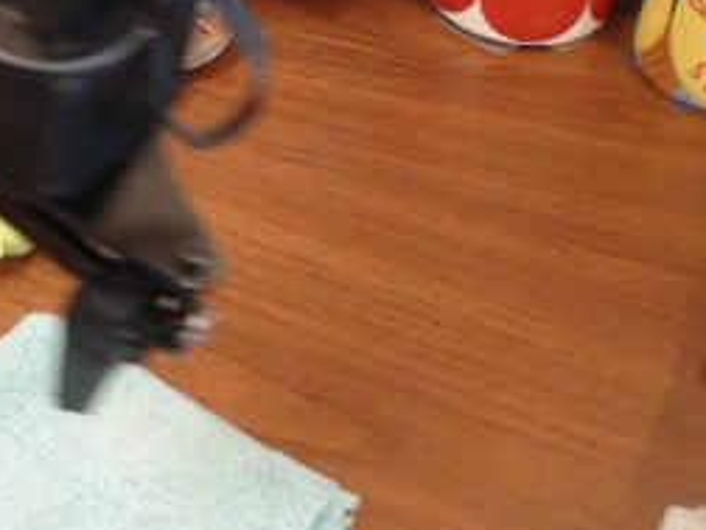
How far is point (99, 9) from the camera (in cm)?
31.9
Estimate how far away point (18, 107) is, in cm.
34.1
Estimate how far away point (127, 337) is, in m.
0.370
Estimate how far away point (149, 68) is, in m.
0.355
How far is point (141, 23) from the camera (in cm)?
32.5
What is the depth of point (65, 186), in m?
0.358
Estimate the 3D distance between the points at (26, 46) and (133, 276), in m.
0.064
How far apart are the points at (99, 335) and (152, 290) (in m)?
0.017
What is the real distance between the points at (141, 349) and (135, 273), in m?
0.051
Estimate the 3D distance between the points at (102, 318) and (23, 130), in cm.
4.5
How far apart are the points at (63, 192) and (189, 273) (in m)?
0.032
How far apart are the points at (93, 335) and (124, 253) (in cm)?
2.0
